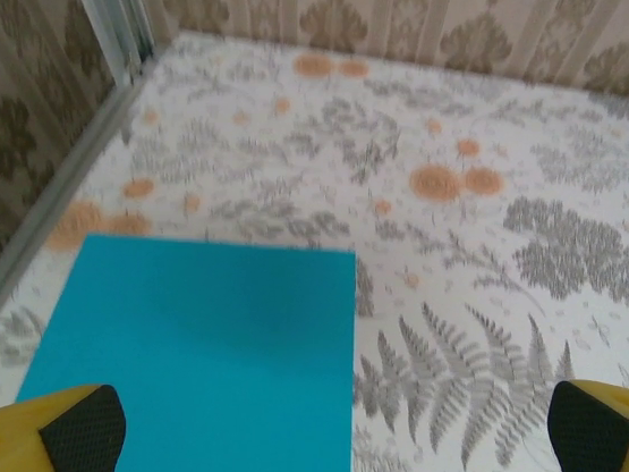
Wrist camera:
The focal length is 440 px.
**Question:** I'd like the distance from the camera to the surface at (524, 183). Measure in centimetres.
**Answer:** around 36.2 cm

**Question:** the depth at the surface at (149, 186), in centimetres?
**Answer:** around 35.3 cm

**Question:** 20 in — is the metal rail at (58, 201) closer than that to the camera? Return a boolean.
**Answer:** true

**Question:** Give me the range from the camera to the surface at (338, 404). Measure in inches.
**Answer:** around 10.2 in

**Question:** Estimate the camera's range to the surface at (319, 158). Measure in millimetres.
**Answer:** around 373 mm

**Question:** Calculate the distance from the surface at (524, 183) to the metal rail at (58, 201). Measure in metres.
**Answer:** around 0.382 m

